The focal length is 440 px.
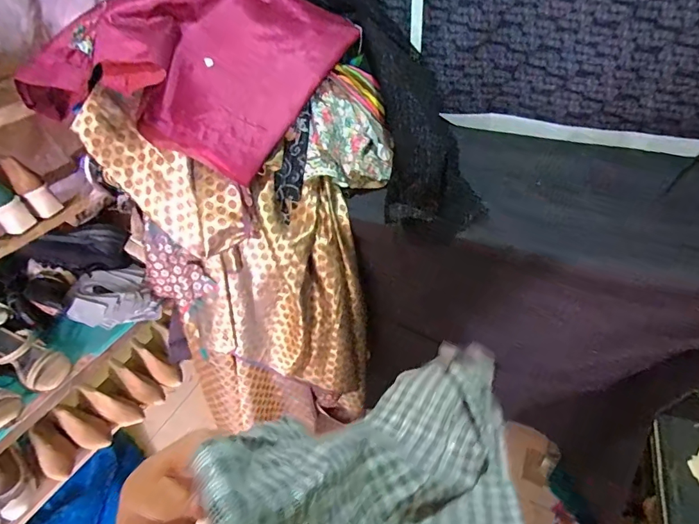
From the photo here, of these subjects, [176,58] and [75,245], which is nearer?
[176,58]

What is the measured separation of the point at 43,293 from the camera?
1.036 m

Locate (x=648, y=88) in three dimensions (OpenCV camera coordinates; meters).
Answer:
(0.733, -0.424, 1.070)

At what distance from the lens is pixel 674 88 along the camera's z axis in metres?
1.053

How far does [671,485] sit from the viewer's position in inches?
27.15

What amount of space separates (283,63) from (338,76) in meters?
0.123

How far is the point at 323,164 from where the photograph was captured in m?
0.869

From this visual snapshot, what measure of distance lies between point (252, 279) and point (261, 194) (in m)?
0.178

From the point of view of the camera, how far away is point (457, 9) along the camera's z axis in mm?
1112

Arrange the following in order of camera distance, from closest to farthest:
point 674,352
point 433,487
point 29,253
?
point 433,487
point 674,352
point 29,253

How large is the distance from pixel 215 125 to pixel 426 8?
2.228 feet

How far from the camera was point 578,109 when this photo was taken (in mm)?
1150

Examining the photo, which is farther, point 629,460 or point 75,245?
point 75,245

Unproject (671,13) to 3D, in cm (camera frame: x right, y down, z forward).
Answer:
(71.0, -54.6, 96.4)

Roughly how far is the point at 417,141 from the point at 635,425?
699 millimetres

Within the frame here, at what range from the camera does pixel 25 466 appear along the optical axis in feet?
3.699

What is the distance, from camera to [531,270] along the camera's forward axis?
90.9cm

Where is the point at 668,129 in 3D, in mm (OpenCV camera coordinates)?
(814, -338, 1106)

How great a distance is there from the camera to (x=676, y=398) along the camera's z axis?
77.8 centimetres

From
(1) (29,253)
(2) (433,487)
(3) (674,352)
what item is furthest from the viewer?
(1) (29,253)

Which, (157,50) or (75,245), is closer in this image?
(157,50)

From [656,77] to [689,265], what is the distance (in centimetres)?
54.8

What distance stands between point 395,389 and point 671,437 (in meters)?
0.508
